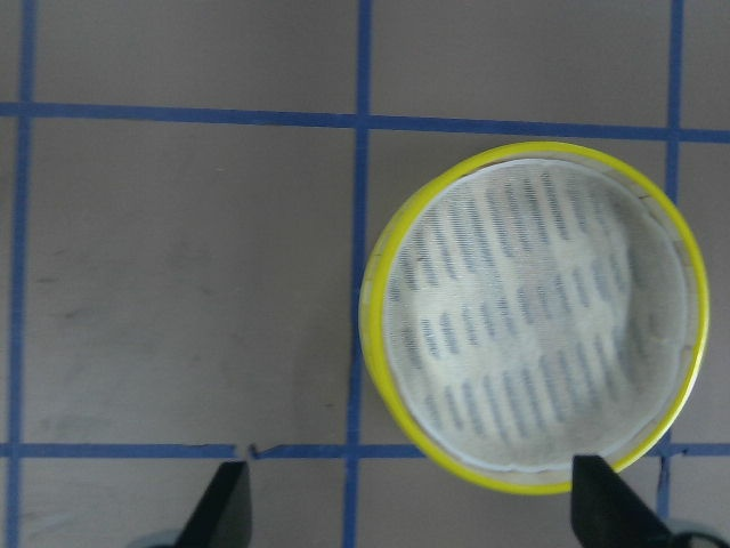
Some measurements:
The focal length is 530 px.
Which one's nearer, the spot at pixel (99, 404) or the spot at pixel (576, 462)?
spot at pixel (576, 462)
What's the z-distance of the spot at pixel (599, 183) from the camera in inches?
14.4
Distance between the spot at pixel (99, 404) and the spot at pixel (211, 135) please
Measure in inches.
8.0
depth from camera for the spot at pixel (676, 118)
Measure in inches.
15.4
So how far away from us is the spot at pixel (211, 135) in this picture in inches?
14.6
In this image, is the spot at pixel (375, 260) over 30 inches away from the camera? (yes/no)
No
